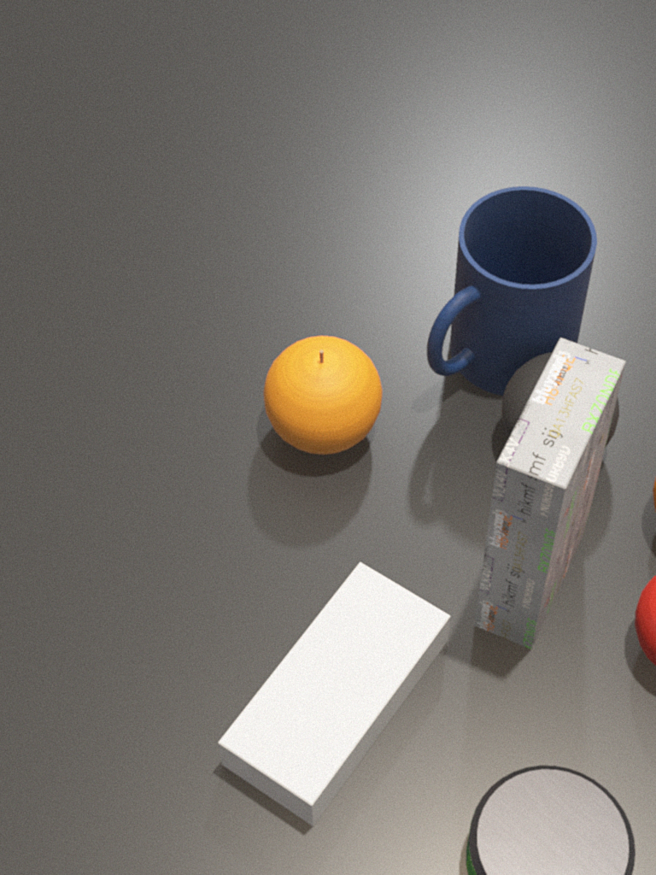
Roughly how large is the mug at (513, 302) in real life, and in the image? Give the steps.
Physical span: about 13.5 cm
Edge pixels: (488, 392), (545, 189)
Apparent span = sqrt((545 - 488)^2 + (392 - 189)^2) = 211 px
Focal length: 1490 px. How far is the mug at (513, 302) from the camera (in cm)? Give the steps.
Depth = focal length * physical span / apparent span = 1490 * 13.5 / 211 = 95.3 cm
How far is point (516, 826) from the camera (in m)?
0.763
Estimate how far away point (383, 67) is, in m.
1.143
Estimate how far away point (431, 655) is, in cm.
84.6
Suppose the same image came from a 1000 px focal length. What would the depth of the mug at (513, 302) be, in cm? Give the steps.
Depth = focal length * physical span / apparent span = 1000 * 13.5 / 211 = 64.0 cm
